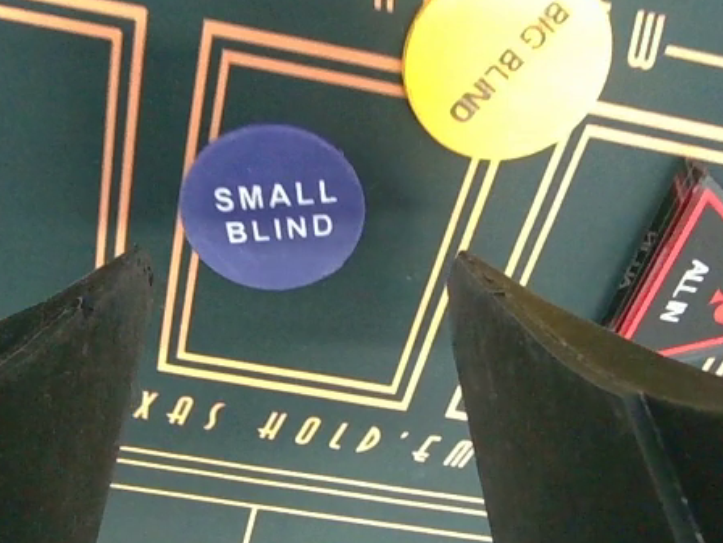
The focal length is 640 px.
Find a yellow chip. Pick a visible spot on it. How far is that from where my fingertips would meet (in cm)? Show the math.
Where the fingertips would meet: at (296, 267), depth ≈ 14.9 cm
Yellow chip: at (512, 42), depth ≈ 14.5 cm
Forward = object depth - fingertip depth = 14.5 - 14.9 = -0.4 cm
Right of the fingertips ≈ 5.0 cm
Down from the fingertips ≈ -5.2 cm
Total distance = √(forward² + right² + down²) = √((-0.4)² + 5.0² + (-5.2)²) = 7.2 cm
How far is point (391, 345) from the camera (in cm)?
18.8
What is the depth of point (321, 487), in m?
0.216
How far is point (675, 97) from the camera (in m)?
0.154
